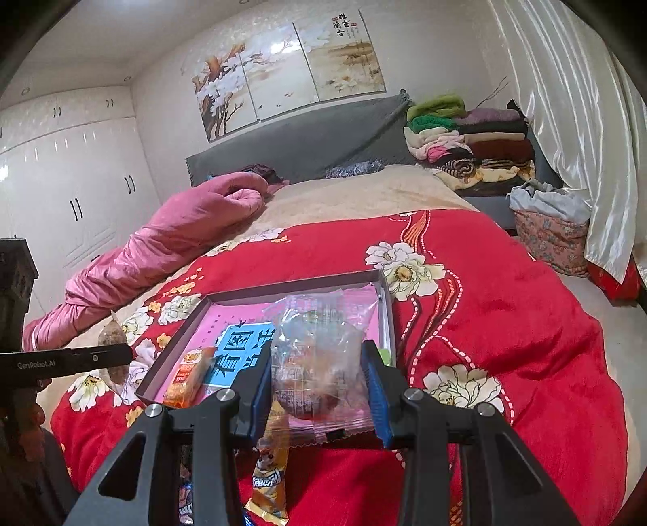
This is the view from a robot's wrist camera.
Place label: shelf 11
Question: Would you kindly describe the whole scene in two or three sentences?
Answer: This is a bedroom with a large bed, white built-in cupboards and a three-panel picture on the wall. A black gripper reaches over the bed towards a shallow tray and some packaged items. Piles of folded fabric and a shiny pale curtain can be seen on the right.

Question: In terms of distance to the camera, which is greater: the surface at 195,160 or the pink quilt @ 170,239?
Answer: The surface at 195,160.

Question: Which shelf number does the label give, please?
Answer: Shelf 11

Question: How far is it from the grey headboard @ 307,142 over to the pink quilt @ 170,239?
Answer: Around 156.3 centimeters.

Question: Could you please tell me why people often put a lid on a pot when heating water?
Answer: A lid keeps heat and steam in, so the water boils sooner.

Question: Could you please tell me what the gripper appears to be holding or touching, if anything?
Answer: The gripper's jaws appear to be closed around a clear plastic package with something round and brown inside.

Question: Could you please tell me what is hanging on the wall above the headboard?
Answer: A three-panel picture

